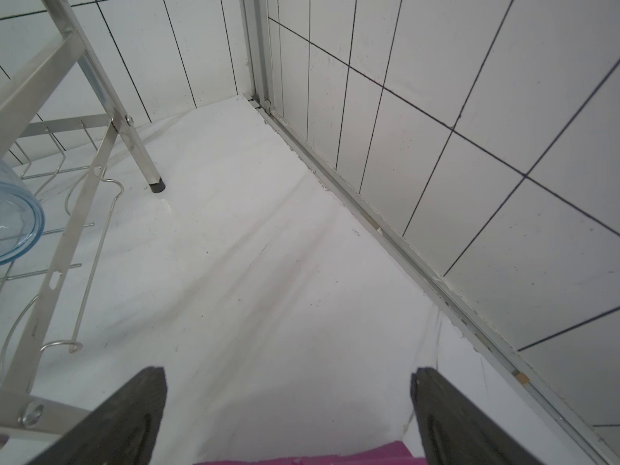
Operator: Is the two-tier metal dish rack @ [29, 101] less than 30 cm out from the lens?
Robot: yes
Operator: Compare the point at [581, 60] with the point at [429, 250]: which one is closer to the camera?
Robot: the point at [581, 60]
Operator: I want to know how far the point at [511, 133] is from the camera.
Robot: 18.4 cm
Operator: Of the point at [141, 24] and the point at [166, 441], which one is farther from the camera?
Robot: the point at [141, 24]
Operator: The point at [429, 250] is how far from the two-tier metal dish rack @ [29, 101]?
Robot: 33.1 cm
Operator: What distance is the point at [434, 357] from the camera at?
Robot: 20.3 cm
